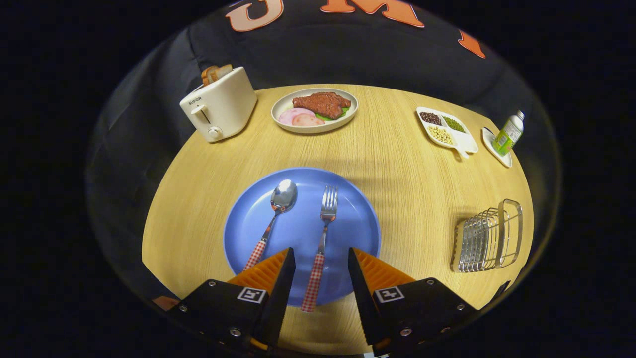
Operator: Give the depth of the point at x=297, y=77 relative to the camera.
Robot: approx. 54.3 cm
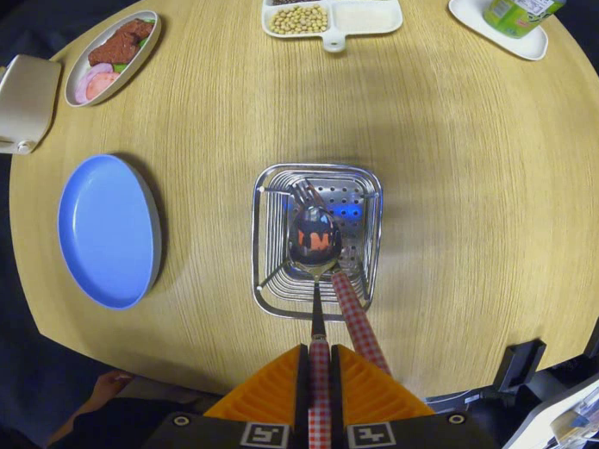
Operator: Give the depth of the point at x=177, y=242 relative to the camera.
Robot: approx. 29.1 cm
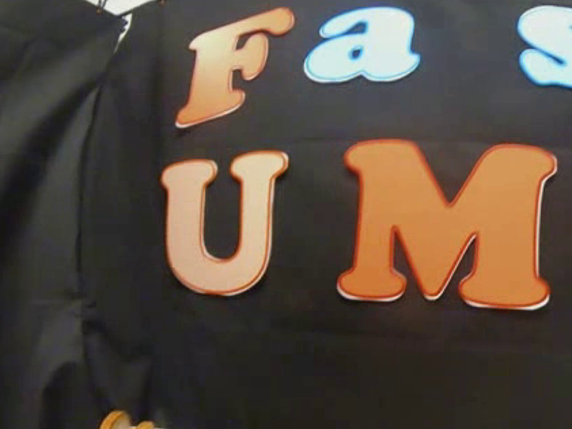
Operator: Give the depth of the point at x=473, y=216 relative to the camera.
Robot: approx. 67.5 cm
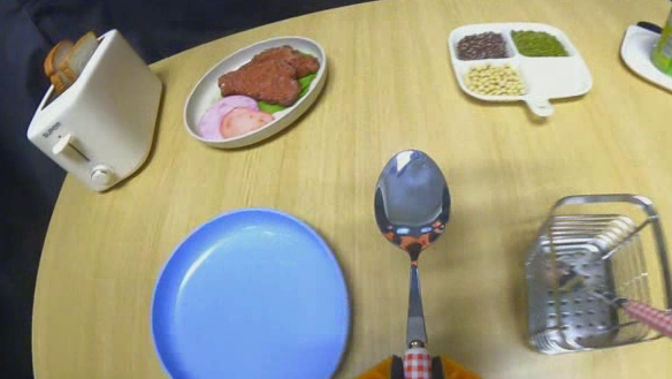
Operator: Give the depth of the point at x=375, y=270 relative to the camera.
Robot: approx. 30.4 cm
